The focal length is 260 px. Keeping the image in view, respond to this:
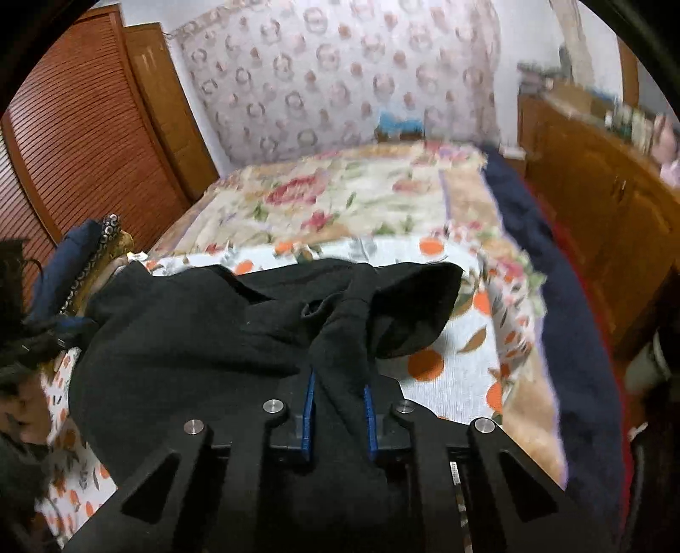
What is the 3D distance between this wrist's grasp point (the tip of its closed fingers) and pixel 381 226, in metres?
0.617

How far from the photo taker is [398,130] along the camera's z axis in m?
1.399

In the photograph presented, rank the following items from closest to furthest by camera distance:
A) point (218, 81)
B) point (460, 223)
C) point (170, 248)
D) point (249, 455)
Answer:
point (249, 455)
point (460, 223)
point (170, 248)
point (218, 81)

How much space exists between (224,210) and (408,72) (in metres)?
1.392

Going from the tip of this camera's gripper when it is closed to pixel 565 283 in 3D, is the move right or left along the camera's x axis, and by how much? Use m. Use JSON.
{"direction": "right", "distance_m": 0.527}

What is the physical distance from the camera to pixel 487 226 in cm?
61.4

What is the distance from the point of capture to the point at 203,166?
175.3 cm

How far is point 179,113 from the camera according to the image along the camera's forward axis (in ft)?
4.478

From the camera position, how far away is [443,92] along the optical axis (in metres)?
1.226

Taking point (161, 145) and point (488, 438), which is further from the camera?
point (161, 145)

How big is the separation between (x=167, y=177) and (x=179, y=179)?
7.6cm

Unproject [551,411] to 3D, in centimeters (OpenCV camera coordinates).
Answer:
(35.7, 19.9, 30.3)

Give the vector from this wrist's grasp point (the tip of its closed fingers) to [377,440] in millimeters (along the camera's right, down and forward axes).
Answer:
(10, 6, -62)

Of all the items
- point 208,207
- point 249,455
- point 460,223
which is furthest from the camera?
point 208,207

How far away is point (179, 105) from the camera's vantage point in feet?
4.383

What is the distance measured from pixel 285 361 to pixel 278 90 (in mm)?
1968

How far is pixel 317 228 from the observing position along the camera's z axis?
755mm

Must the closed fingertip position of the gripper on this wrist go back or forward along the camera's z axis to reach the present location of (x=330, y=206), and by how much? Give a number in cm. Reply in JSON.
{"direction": "forward", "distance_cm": 70.5}

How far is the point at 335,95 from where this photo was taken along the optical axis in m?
1.412

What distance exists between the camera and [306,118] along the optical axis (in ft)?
5.146

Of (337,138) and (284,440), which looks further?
(337,138)

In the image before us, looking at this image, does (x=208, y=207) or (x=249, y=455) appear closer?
(x=249, y=455)

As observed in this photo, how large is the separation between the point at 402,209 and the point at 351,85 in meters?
1.264

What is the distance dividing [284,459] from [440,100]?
1.882 metres

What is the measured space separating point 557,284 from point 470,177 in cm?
52.2

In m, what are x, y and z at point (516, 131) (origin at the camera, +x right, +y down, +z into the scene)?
(1.223, -1.104, 1.259)

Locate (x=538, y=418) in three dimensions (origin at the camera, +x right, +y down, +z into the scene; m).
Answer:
(0.328, 0.205, 0.304)
